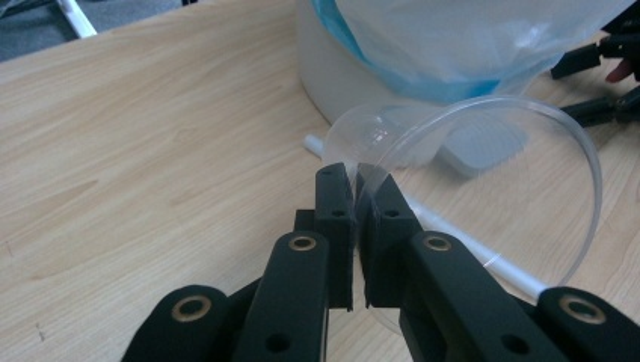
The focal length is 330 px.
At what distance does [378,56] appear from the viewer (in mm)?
180

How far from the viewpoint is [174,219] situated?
23.1cm

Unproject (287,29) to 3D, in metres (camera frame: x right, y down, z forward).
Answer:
(-0.038, -0.176, 0.378)

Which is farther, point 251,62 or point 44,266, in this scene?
point 251,62

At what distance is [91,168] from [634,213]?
1.394ft

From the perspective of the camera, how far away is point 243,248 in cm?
22.2

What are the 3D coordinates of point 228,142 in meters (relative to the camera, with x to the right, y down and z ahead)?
(-0.077, -0.033, 0.275)

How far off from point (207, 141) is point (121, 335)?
152 millimetres

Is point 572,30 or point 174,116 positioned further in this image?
point 174,116

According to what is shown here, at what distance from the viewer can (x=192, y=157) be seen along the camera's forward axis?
10.39 inches

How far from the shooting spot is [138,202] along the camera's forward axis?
0.237 m

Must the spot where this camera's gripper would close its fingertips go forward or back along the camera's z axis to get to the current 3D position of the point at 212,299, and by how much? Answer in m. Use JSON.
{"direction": "back", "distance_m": 0.054}

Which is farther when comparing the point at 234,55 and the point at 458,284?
the point at 234,55

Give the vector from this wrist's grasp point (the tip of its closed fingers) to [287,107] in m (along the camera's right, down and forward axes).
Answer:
(-0.039, -0.076, 0.189)

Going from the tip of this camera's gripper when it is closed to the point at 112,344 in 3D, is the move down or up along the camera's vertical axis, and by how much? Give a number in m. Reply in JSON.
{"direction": "down", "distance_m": 0.085}

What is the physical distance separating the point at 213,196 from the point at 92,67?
20.9 centimetres

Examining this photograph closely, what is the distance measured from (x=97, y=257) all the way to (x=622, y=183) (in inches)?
15.93

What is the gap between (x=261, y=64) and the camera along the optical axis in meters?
0.338

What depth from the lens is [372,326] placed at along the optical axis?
19.7cm

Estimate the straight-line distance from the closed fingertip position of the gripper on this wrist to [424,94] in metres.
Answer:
0.111

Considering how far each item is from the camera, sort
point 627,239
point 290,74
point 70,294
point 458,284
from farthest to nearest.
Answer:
1. point 290,74
2. point 627,239
3. point 70,294
4. point 458,284

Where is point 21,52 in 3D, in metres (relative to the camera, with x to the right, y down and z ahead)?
(-1.153, -0.502, 1.260)

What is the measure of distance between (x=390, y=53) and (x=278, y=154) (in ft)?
0.422

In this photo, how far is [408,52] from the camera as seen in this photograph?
166 millimetres

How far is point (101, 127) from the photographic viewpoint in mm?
278

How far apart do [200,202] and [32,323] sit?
0.378ft

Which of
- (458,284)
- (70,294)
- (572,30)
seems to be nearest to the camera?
(458,284)
